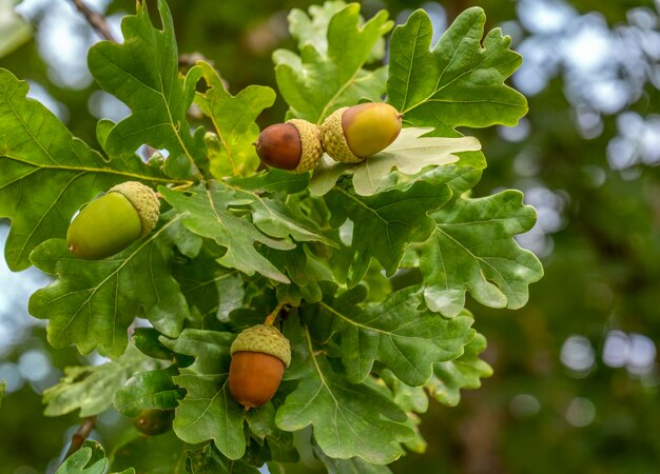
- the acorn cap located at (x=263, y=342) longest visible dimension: 1.7 cm
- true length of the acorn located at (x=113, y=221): 3.0 cm
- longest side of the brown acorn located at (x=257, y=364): 2.6 cm
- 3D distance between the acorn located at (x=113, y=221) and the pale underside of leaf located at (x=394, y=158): 8.6 cm
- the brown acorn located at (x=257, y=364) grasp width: 1.7 cm
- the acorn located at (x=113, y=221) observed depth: 37.4 cm
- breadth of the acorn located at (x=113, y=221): 1.7 cm
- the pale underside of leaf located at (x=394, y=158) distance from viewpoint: 38.8 cm
